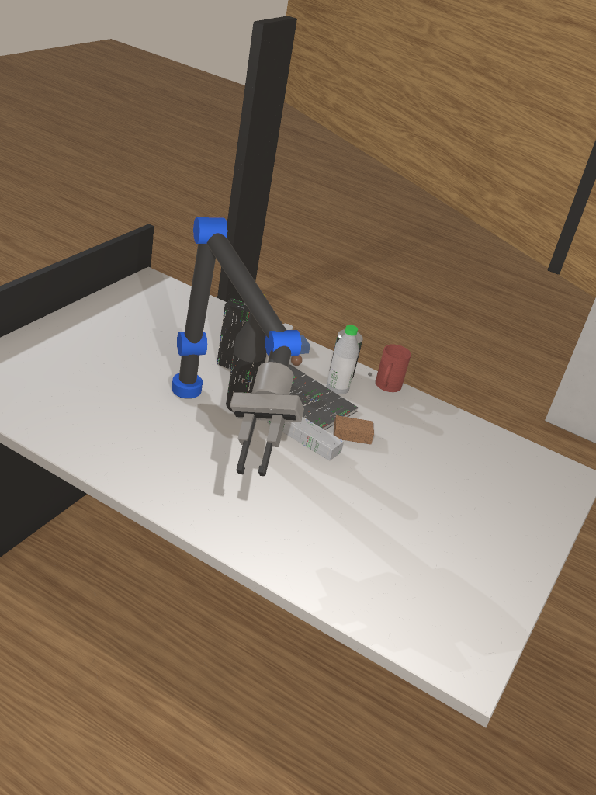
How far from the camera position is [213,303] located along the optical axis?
2.451 meters

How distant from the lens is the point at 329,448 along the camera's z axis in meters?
1.936

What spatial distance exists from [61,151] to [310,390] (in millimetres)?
3684

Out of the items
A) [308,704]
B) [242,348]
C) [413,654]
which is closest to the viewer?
[413,654]

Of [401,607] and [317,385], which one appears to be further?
[317,385]

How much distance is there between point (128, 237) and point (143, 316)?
255mm

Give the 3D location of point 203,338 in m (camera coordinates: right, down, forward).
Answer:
(-0.218, -0.136, 1.986)

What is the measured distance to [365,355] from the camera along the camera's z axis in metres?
3.836

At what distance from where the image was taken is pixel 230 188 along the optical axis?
5.177 meters

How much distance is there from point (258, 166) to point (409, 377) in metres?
1.106

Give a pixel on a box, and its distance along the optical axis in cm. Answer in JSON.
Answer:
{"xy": [313, 438], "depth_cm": 195.4}

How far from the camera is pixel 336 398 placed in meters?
2.141

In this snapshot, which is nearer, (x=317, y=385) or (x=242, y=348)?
(x=242, y=348)

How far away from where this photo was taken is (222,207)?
491.8cm

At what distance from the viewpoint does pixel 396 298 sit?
4352 mm

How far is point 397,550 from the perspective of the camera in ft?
5.736

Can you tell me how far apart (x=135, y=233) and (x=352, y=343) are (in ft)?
2.507

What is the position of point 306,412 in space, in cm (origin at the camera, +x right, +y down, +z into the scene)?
(2.2, 3.7, 207.0)
